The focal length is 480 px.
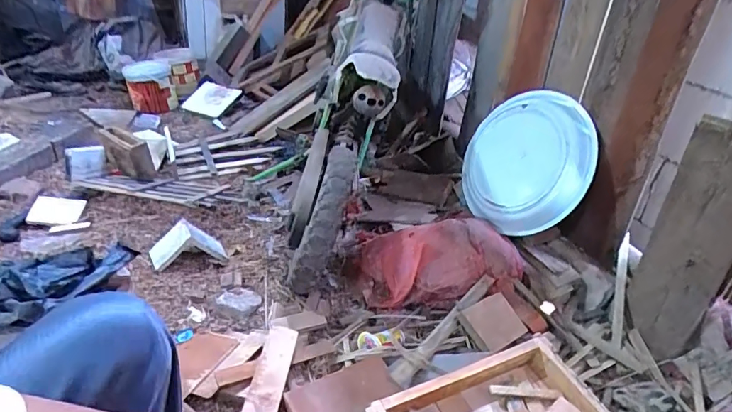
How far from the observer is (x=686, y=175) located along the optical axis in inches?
36.76

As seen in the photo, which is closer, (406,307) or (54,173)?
(406,307)

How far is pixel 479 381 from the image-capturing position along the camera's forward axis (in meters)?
0.601

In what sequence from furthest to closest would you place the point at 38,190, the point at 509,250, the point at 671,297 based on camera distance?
the point at 38,190
the point at 509,250
the point at 671,297

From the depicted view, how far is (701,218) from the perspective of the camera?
924mm

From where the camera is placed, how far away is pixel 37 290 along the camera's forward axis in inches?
26.34

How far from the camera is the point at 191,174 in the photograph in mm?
1652

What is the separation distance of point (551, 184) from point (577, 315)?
32.0 cm

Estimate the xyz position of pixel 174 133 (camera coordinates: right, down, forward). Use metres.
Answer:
(-0.815, -0.309, 2.029)

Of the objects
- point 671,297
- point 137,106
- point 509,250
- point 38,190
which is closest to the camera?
point 671,297

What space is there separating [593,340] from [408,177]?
0.713 metres

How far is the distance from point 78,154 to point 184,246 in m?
0.654

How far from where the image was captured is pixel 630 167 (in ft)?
3.507

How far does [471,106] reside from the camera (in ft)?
5.285

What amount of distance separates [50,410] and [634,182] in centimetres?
114.4

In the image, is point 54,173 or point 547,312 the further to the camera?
point 54,173

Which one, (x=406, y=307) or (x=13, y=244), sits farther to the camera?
(x=13, y=244)

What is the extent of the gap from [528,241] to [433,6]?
79.3cm

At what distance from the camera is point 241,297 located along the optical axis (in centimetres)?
109.7

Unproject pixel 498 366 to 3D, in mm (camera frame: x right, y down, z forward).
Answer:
(168, 203, 605)

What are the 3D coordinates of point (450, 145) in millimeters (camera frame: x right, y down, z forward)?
(293, -207, 1651)

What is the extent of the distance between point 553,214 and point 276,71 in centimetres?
145.8

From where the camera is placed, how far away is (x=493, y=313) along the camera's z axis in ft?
3.366
